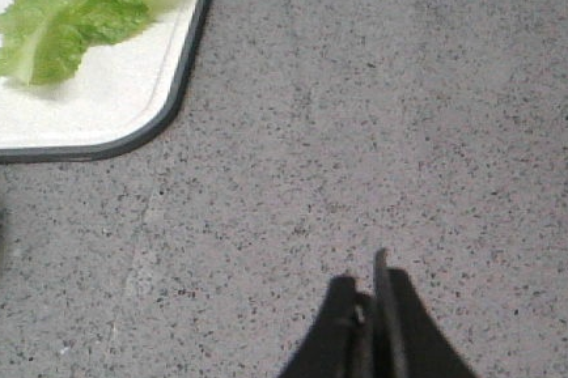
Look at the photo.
Prompt: If I'm the end effector, what's the offset to the lettuce from my fingertips?
Response: left by 187 millimeters, up by 6 millimeters, forward by 347 millimeters

